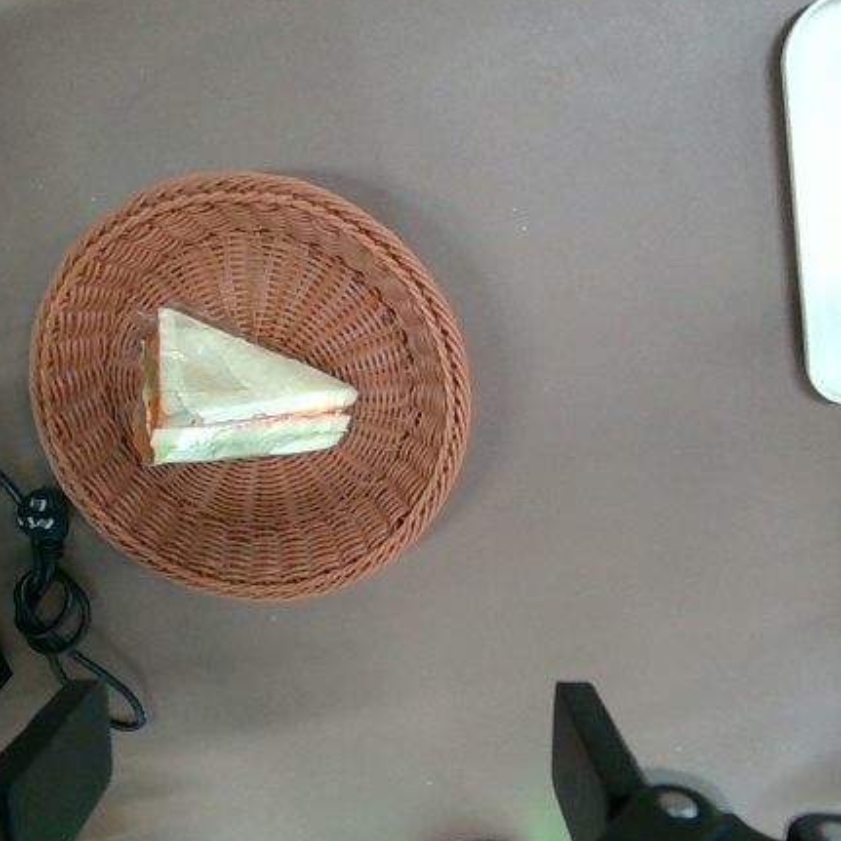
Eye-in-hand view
If you were aiming the camera, would you swing it left or right to put the sandwich dead centre? Answer: left
Which half of the photo, left or right, would you crop off to keep the part of the basket located at <278, 260>? Answer: right
